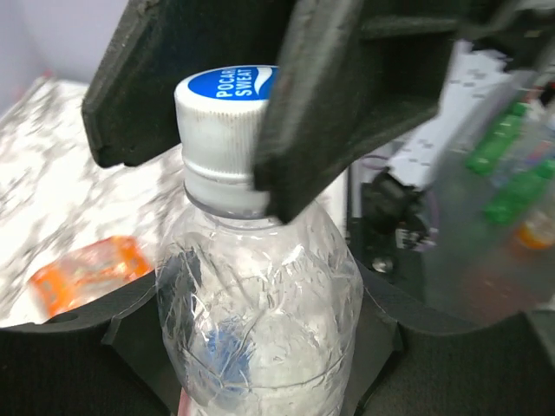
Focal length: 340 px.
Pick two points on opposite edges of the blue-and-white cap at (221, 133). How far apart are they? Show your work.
Real span ≈ 3.3 cm
Endpoints: (216, 208), (226, 67)
Span in pixels = √((226 − 216)² + (208 − 67)²) = 141 px
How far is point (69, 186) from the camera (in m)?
0.612
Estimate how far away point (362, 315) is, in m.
0.088
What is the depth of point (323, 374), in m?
0.084
